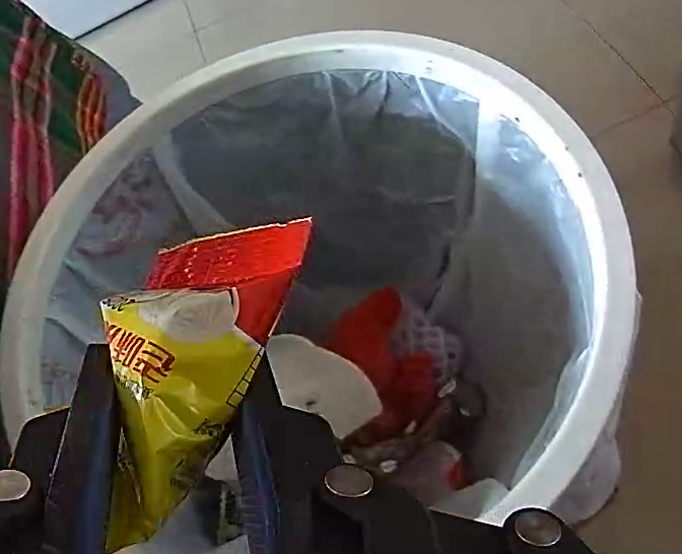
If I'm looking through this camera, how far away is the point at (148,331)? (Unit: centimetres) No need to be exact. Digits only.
10
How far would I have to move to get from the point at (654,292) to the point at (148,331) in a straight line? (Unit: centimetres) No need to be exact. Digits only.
67
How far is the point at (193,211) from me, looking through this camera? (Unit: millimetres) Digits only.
315
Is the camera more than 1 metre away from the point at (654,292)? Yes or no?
no
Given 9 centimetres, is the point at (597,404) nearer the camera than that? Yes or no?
no
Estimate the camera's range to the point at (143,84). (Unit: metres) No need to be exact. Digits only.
1.06
